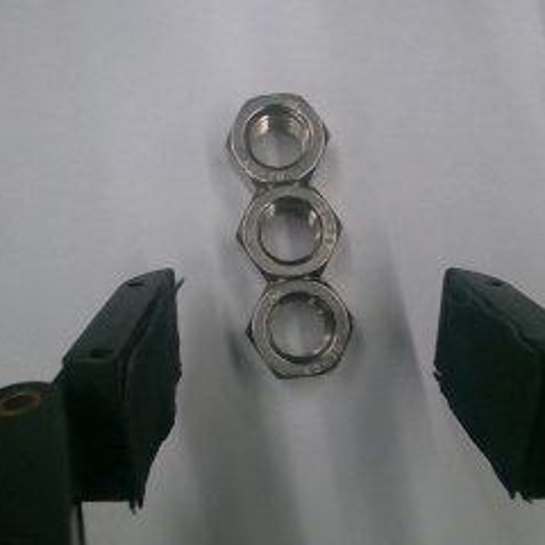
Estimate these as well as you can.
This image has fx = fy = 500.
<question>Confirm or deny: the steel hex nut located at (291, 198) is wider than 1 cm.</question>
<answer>Yes</answer>
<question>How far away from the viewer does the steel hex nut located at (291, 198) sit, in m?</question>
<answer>Looks like 0.110 m.</answer>
